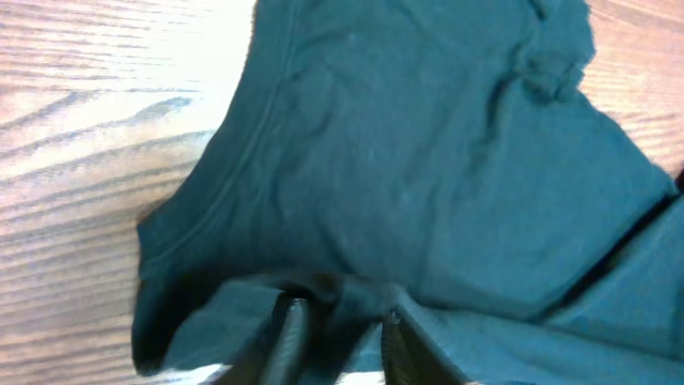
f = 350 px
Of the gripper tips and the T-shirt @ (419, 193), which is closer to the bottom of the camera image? the gripper tips
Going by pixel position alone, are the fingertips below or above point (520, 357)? above
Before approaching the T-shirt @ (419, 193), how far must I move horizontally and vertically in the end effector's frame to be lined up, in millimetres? right 54 millimetres; down 35 millimetres
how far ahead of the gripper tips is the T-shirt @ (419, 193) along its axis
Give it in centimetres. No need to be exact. 15 centimetres
